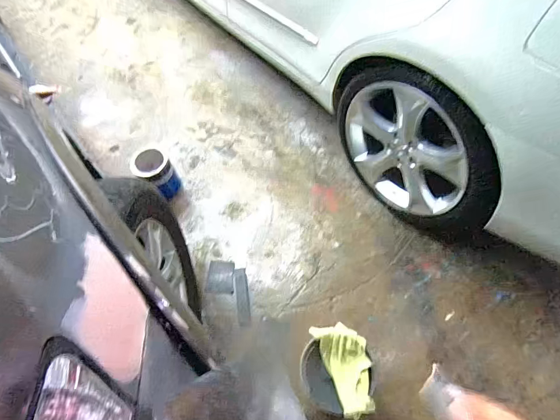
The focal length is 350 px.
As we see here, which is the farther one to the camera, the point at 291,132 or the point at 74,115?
the point at 74,115

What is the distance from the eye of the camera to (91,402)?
16.95 inches

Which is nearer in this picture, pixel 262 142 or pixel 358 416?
pixel 358 416

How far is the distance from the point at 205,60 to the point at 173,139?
69.3 centimetres

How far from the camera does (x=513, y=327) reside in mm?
1354

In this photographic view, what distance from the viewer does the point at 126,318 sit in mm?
496

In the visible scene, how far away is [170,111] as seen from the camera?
199.4 centimetres

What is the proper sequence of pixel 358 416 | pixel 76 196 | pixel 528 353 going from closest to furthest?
1. pixel 76 196
2. pixel 358 416
3. pixel 528 353

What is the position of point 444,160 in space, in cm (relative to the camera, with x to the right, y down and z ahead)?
(56.7, -17.1, 123.0)

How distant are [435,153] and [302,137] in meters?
0.771

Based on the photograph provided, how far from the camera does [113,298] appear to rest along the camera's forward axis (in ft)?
1.615

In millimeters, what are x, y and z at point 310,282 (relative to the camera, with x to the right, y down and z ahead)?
(124, 301, 1436)

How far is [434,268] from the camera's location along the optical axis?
1.487 meters

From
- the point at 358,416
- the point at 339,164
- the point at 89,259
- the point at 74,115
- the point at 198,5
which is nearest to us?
the point at 89,259

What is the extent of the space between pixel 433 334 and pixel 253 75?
5.391ft

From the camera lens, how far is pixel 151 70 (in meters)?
2.172

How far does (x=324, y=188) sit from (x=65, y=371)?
137.6cm

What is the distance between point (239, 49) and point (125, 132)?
91.7 centimetres

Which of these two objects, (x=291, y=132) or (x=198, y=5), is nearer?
(x=291, y=132)

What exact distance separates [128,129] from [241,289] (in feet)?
3.705

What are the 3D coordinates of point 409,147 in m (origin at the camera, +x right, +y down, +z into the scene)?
(0.478, -0.232, 1.307)

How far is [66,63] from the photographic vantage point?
88.70 inches

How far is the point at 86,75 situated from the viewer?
7.155 ft
